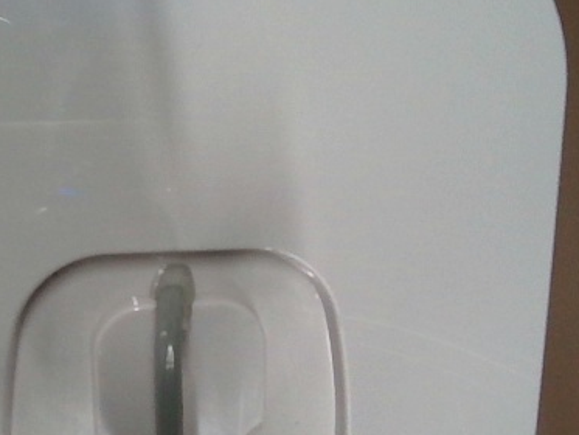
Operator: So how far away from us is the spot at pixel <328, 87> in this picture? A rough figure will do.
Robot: 162 mm
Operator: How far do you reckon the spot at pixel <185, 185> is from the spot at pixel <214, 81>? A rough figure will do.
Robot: 27 mm
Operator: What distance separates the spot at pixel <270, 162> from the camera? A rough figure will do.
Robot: 161 mm
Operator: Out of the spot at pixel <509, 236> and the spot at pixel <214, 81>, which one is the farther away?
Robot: the spot at pixel <509, 236>
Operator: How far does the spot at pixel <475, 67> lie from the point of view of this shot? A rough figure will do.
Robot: 169 mm
